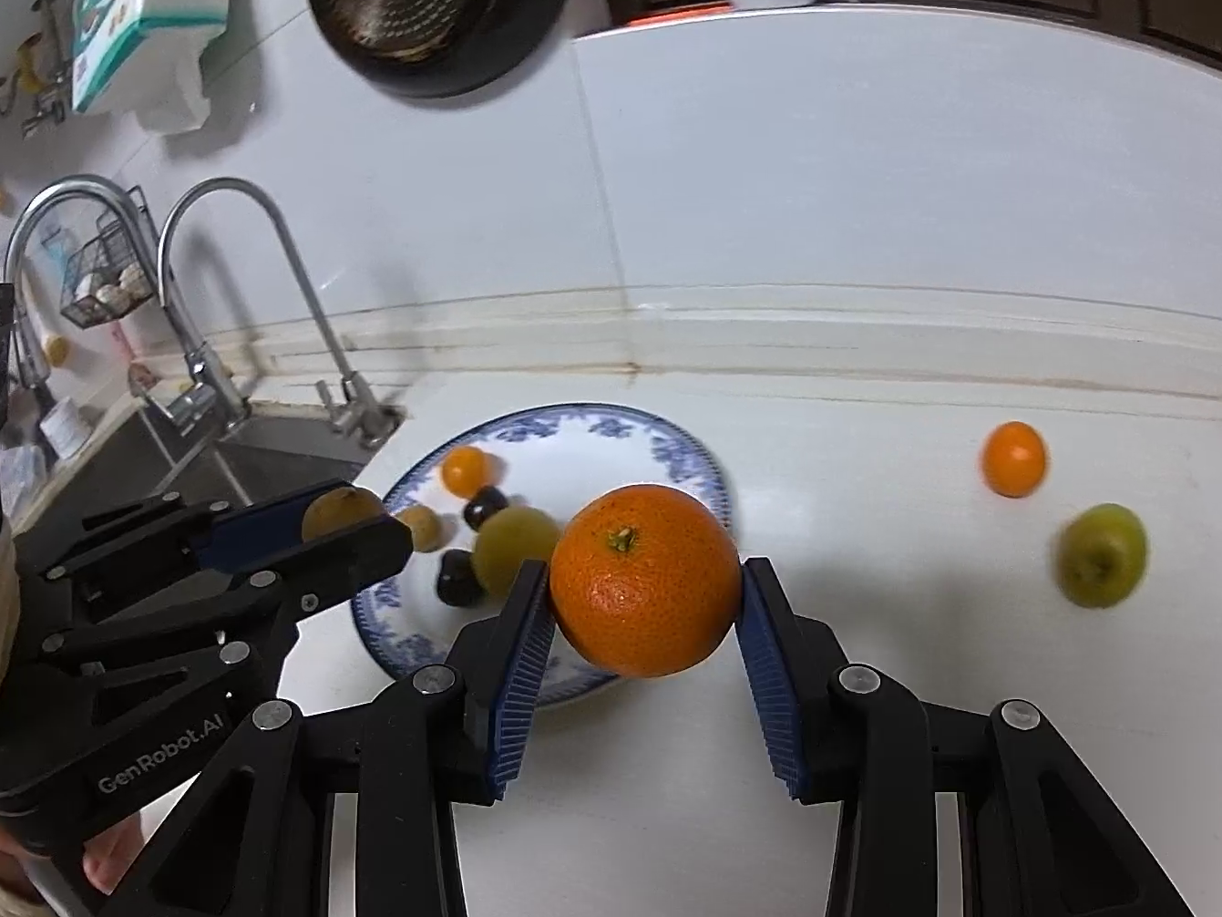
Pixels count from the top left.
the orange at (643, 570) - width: 4 centimeters
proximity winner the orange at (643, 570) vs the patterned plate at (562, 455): the orange
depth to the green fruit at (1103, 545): 18 centimeters
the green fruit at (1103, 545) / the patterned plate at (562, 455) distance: 31 centimeters
